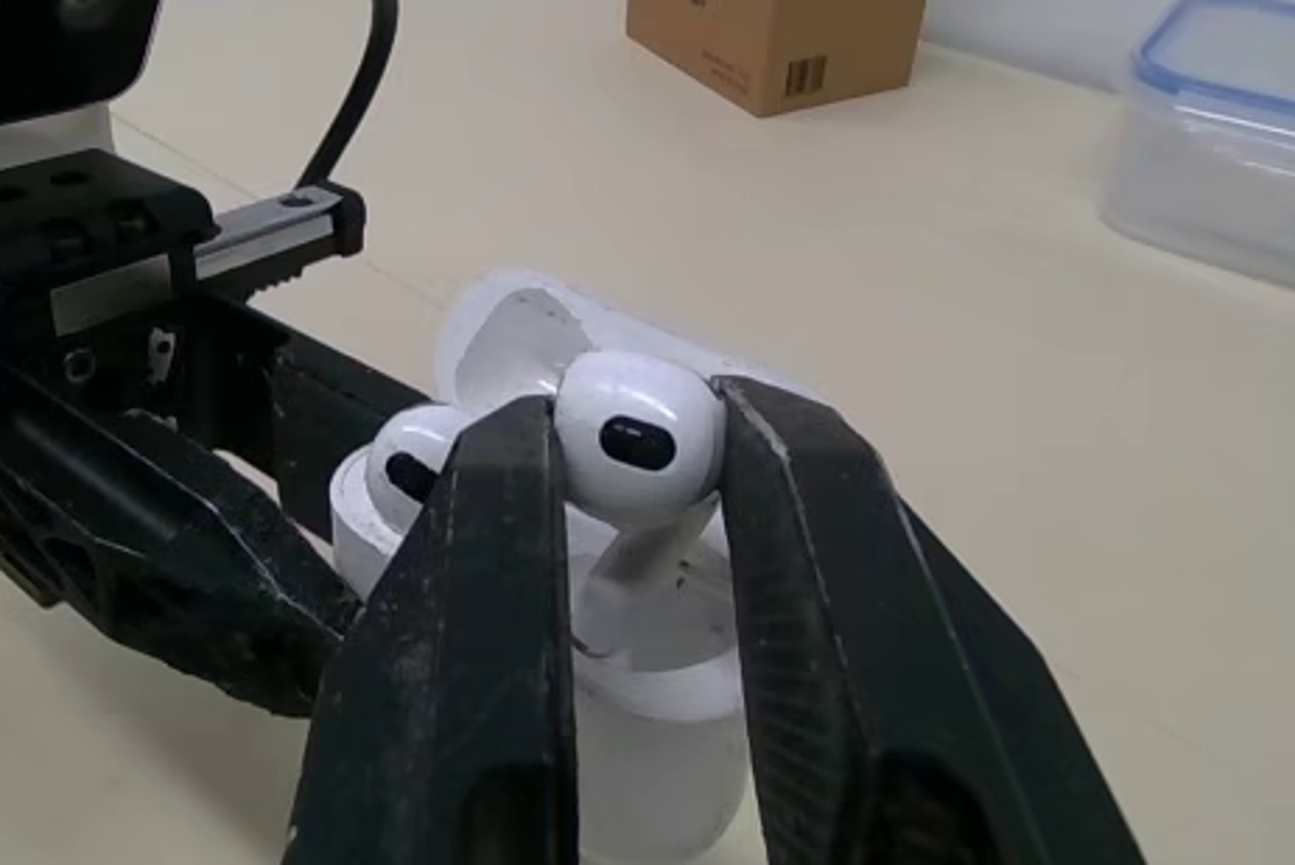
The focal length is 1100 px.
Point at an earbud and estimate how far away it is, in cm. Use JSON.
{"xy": [409, 452], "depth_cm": 11.4}
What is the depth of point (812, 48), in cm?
60.4
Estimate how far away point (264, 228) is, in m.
0.18
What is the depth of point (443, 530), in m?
0.07
